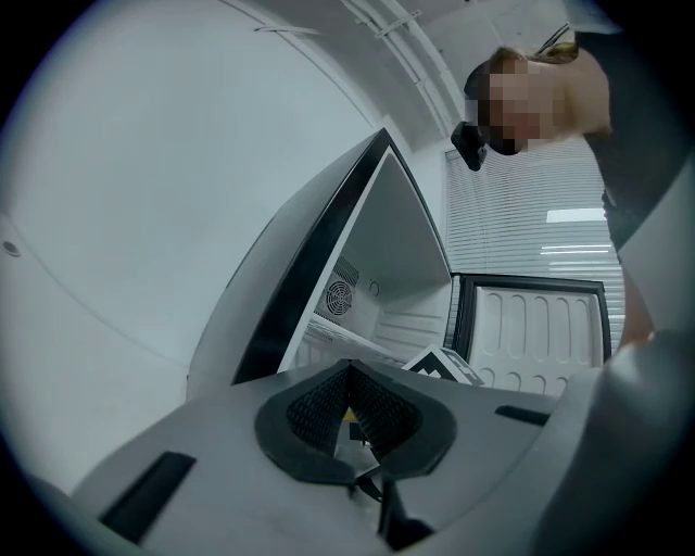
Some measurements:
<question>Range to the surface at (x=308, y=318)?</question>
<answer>102 mm</answer>
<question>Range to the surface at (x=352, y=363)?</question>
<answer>100 mm</answer>
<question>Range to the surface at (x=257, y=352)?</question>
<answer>78 mm</answer>
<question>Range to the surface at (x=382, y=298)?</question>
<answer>510 mm</answer>
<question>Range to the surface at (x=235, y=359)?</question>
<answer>94 mm</answer>
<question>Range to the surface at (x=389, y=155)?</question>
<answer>192 mm</answer>
